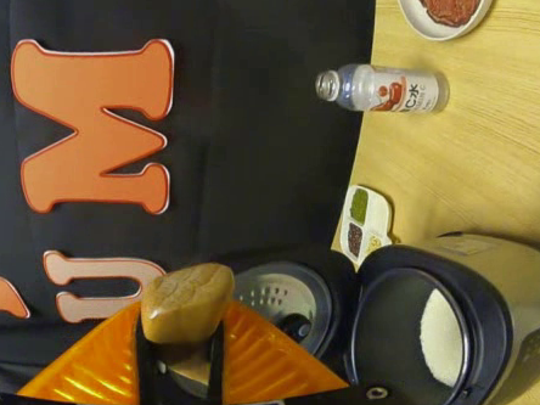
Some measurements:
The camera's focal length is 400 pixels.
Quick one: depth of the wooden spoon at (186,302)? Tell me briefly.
Estimated at 4.5 inches.
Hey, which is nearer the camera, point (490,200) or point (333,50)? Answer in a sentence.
Point (490,200) sits closer.
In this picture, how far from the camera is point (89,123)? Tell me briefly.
Maybe 24.7 inches.
